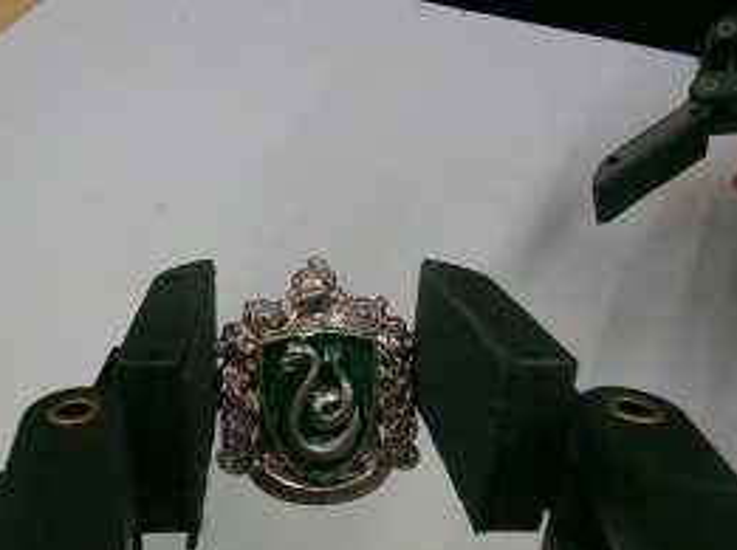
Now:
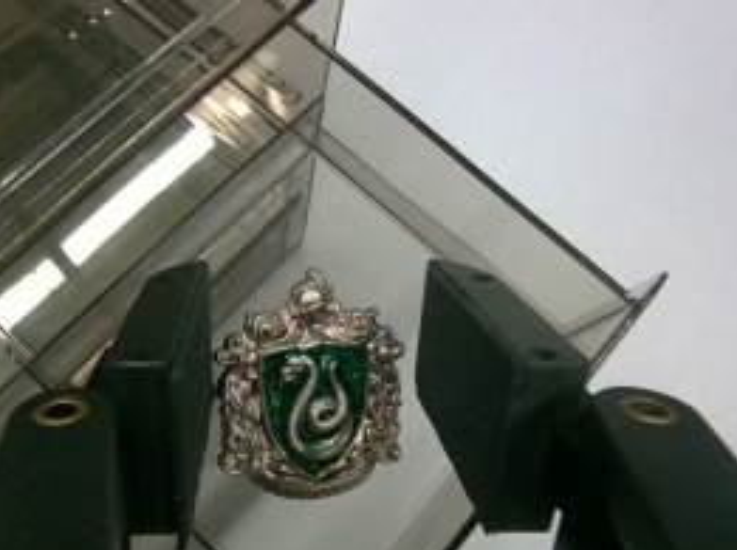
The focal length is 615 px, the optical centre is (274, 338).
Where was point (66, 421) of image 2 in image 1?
on the gripper
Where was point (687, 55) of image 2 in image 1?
hidden
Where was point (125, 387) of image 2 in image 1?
on the gripper
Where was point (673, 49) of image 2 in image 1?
hidden
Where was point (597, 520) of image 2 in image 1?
on the gripper
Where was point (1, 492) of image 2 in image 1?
on the gripper
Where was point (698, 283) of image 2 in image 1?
out of view
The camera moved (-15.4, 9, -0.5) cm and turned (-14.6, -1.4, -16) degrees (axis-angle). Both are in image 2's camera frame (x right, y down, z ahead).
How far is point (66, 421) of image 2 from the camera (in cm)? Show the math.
Same point in image 1: it moves with the camera, so can't triangulate
Estimated depth ≈ 7.3 cm
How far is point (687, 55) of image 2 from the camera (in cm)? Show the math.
Same point in image 1: hidden, so can't triangulate
Estimated depth ≈ 23.4 cm
